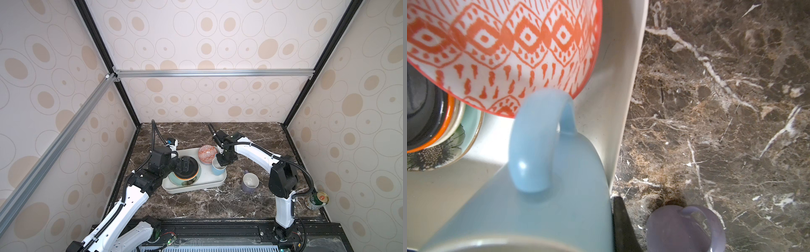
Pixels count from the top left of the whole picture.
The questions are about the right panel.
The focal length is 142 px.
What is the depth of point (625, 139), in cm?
18.4
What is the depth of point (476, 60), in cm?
10.7
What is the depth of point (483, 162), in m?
0.192
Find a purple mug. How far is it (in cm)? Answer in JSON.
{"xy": [684, 229], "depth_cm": 17.7}
